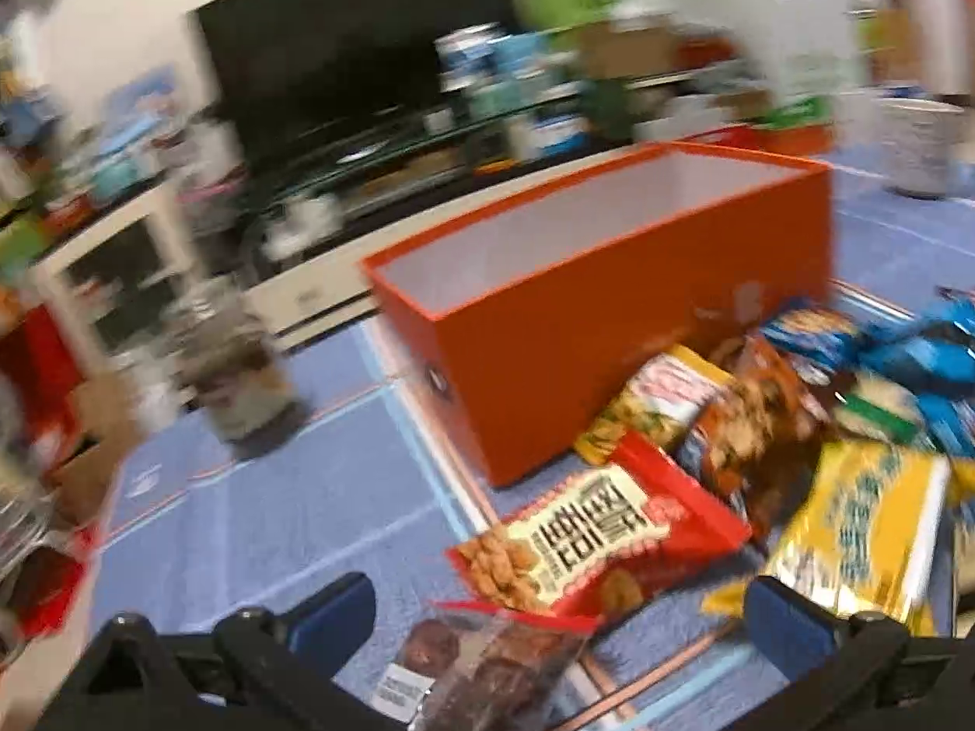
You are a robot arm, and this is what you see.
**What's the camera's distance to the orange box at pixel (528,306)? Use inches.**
10.4 inches

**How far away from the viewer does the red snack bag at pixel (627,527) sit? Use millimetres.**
231 millimetres

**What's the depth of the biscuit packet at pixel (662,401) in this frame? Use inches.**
10.9 inches

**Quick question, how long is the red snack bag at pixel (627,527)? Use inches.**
3.7 inches

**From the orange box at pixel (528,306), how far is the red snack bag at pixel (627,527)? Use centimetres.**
11.1 centimetres

